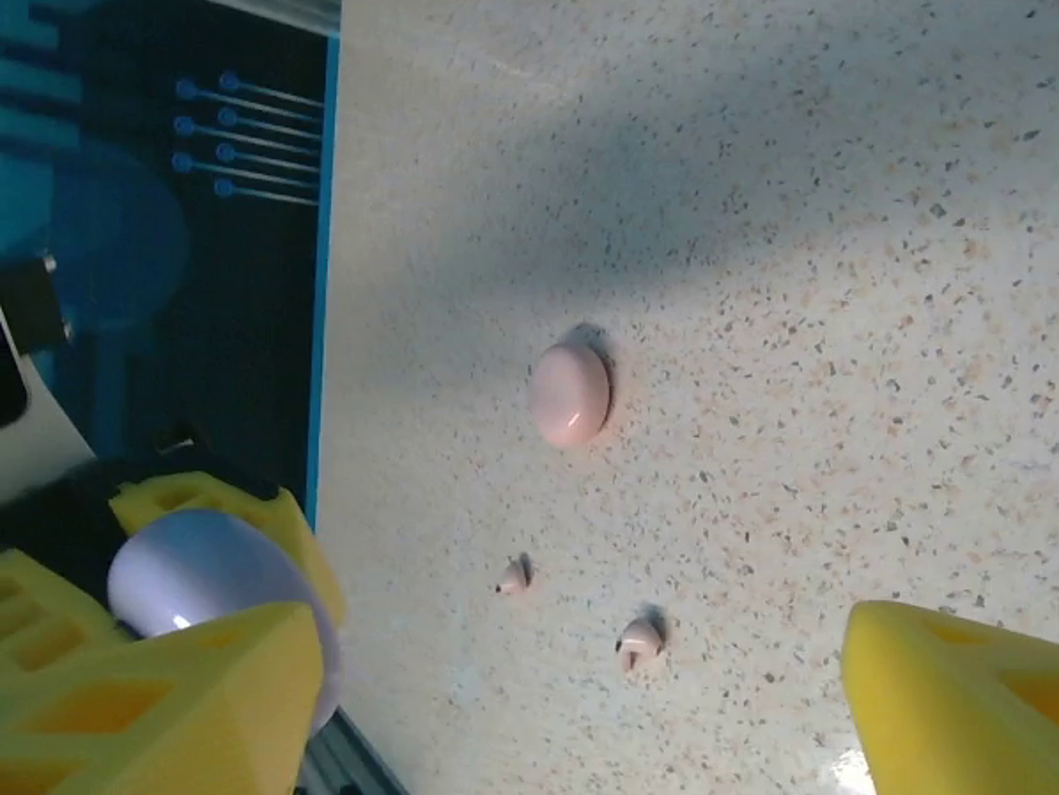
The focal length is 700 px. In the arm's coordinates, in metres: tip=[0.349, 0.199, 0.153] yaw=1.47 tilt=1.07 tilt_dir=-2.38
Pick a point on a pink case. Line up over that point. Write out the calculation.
Pink case: at (571, 392)
Spot straight below the gripper: (1033, 556)
Gap right in the picture ≈ -0.174 m
Gap up in the picture ≈ 0.060 m
Picture right, in the arm's axes = (cos(yaw), sin(yaw)) = (cos(1.47), sin(1.47)) = (0.101, 0.995)
Picture up, in the arm's axes = (-sin(yaw), cos(yaw)) = (-0.995, 0.101)
Move = gap right × picture right + gap up × picture up = -0.174 × (0.101, 0.995) + 0.060 × (-0.995, 0.101) = (-0.077, -0.167) m
Target = tip + move = (0.349, 0.199) + (-0.077, -0.167) = (0.272, 0.032) m
Distance to move = √((-0.077)² + (-0.167)²) = 0.184 m
Lined up before moving (within 0.02 m)? 0.184 ≥ 0.02, so no
